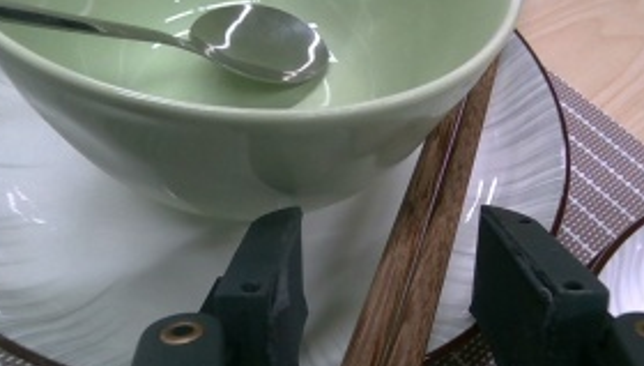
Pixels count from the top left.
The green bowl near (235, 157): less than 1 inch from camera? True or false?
False.
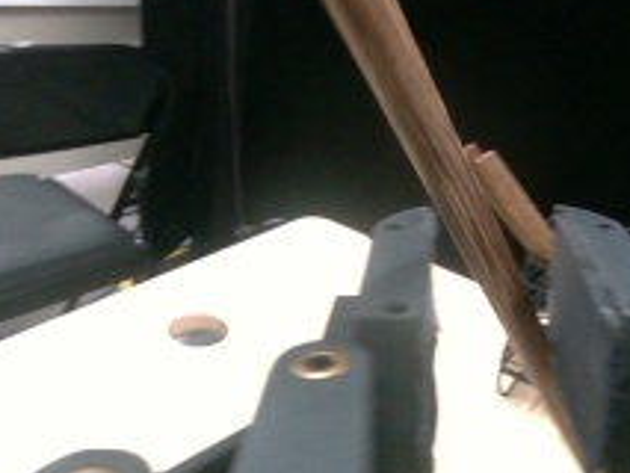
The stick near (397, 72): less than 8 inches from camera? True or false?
True.
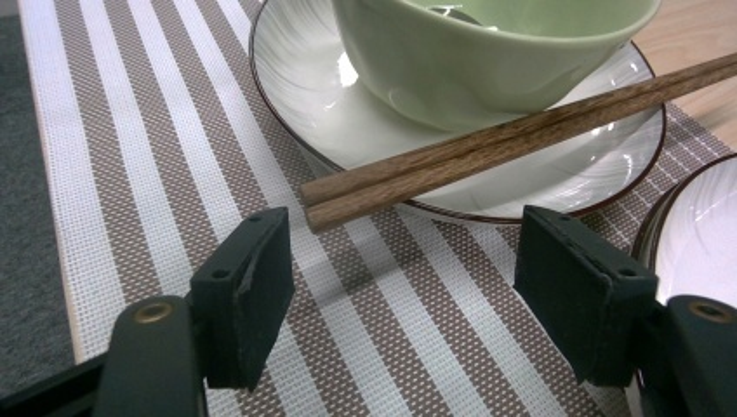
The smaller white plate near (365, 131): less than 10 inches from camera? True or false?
True.
